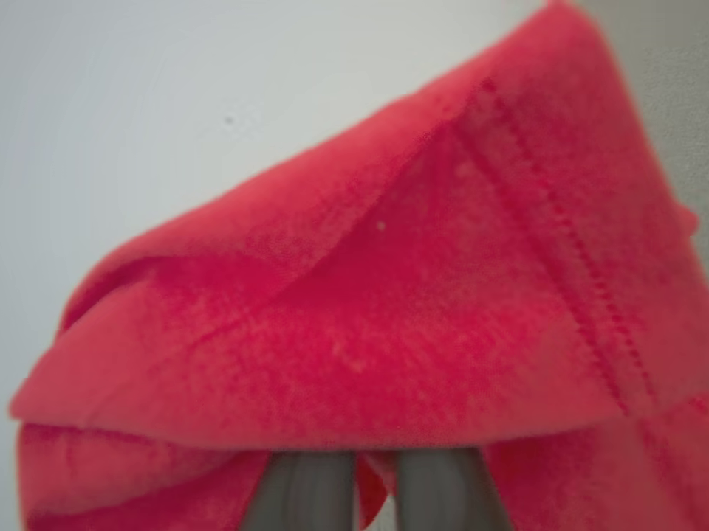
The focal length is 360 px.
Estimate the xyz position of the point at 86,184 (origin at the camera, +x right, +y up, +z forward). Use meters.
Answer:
(-0.248, 0.075, 0.333)

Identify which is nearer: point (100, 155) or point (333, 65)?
point (100, 155)

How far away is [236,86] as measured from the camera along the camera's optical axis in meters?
0.387

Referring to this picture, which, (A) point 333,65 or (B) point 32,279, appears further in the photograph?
(A) point 333,65

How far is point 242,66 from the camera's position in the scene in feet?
1.263

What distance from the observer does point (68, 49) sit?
0.299m

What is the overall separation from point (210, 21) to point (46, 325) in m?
0.338

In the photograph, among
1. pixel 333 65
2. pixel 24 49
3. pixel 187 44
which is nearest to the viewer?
pixel 24 49

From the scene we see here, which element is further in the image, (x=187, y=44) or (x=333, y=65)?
(x=333, y=65)

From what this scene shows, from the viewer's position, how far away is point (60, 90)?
0.304 metres

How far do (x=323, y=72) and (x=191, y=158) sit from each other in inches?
7.46

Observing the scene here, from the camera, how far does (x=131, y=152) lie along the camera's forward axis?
346 mm

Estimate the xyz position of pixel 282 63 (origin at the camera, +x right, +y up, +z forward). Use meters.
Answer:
(-0.081, 0.231, 0.409)

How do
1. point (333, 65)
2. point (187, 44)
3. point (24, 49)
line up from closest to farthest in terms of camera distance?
point (24, 49), point (187, 44), point (333, 65)

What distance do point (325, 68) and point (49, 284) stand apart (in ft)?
1.224

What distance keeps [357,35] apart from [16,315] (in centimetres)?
47.4

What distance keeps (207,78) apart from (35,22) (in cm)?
14.0

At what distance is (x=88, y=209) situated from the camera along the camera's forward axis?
13.36 inches

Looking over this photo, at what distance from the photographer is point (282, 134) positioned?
429mm

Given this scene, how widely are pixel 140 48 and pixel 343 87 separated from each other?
0.222 m

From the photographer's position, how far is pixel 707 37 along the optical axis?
22.3 cm

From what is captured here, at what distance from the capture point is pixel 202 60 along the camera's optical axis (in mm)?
362

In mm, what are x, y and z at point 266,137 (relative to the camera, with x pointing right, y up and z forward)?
(-101, 149, 419)
